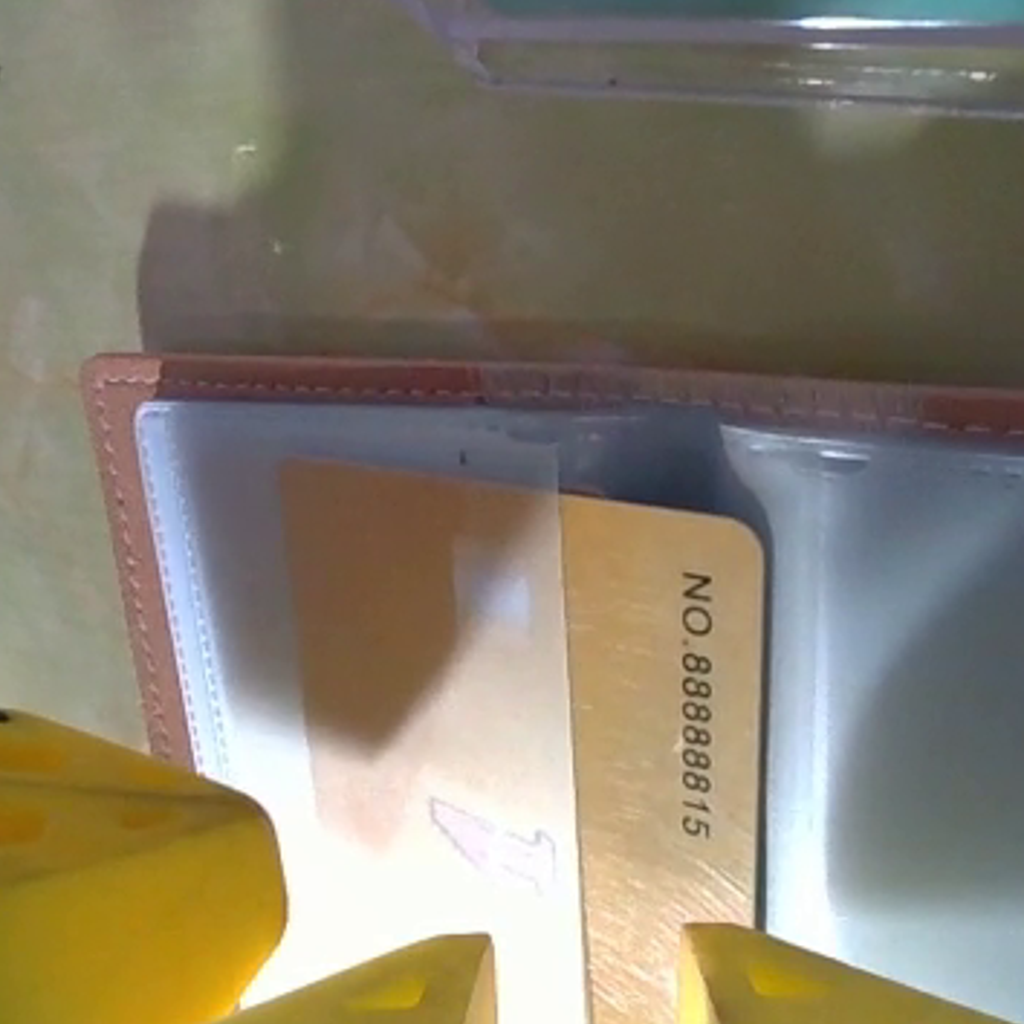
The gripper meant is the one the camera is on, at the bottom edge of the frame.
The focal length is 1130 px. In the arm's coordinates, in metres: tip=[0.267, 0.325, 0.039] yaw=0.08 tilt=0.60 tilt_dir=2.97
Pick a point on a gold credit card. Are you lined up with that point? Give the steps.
Gold credit card: at (660, 715)
Spot straight below the gripper: (688, 880)
Error right in the picture ≈ -0.003 m
Error up in the picture ≈ 0.016 m
Picture right, in the arm's axes = (cos(yaw), sin(yaw)) = (cos(0.08), sin(0.08)) = (0.997, 0.080)
Picture up, in the arm's axes = (-sin(yaw), cos(yaw)) = (-0.080, 0.997)
Move = error right * picture right + error up * picture up = -0.003 * (0.997, 0.080) + 0.016 * (-0.080, 0.997) = (-0.004, 0.016) m
Goal = tip + move = (0.267, 0.325) + (-0.004, 0.016) = (0.263, 0.341) m
Distance to move = sqrt((-0.004)^2 + 0.016^2) = 0.016 m
Lined up (within 0.02 m)? 0.016 < 0.02, so yes
